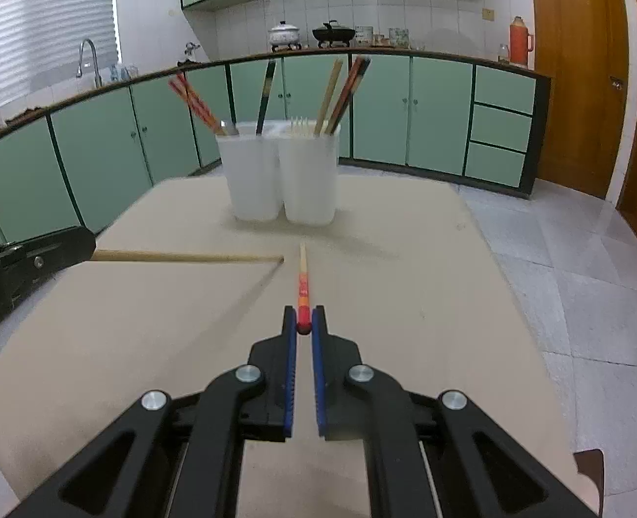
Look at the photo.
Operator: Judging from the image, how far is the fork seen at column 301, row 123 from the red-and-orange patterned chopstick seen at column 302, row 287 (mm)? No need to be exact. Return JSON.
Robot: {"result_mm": 291}
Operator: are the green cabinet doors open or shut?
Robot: shut
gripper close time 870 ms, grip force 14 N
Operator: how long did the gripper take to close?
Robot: The gripper took 870 ms to close.
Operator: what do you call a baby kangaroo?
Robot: a joey
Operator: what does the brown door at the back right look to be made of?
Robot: wood
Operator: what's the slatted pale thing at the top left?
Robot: It's a window blind.
